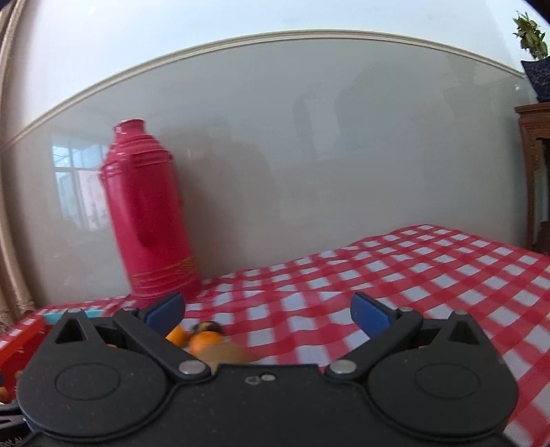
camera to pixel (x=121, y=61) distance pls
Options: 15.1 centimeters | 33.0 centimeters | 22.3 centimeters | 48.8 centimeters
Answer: 48.8 centimeters
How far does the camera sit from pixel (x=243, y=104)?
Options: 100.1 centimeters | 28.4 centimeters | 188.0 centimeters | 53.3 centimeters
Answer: 53.3 centimeters
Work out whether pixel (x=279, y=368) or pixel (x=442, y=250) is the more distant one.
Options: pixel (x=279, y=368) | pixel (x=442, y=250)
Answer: pixel (x=442, y=250)
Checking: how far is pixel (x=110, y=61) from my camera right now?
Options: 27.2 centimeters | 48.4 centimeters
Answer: 48.4 centimeters
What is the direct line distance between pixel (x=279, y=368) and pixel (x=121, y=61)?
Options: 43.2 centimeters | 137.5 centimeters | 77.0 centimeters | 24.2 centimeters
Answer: 77.0 centimeters
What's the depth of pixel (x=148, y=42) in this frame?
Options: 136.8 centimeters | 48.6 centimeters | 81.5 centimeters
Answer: 48.6 centimeters
